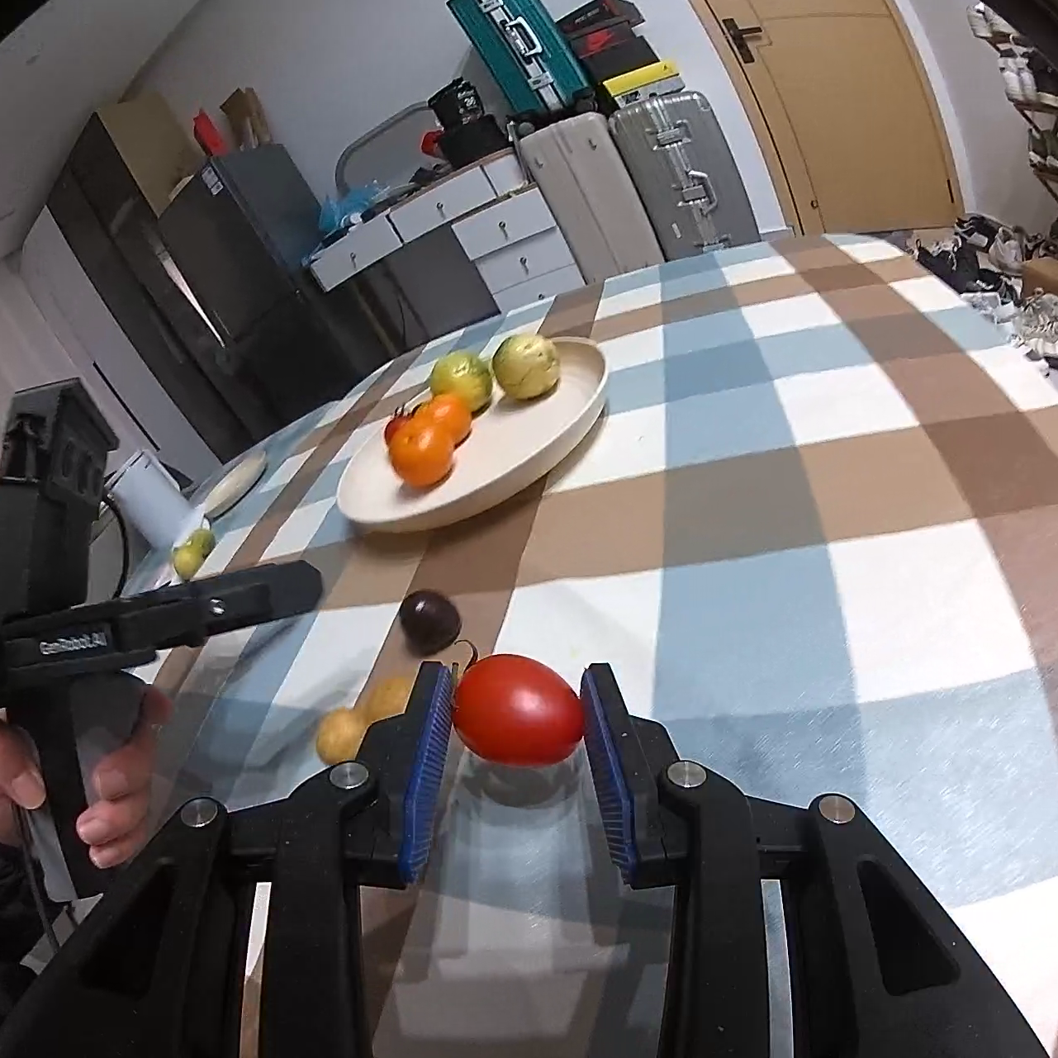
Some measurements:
Sweeping sideways from the photo's centre, which direction gets you to the edge without ever passing the cream plate at (x=244, y=475), left or right?
Options: left | right
Answer:
right
Which would a lidar pulse from the camera bounce back from sooner: the red tomato at (x=515, y=714) or the dark round fruit at (x=429, y=617)?
Options: the dark round fruit | the red tomato
Answer:
the red tomato
Which border of the image, right or left, is nearer to the cream plate at (x=244, y=475)?
Options: right | left
Answer:
left
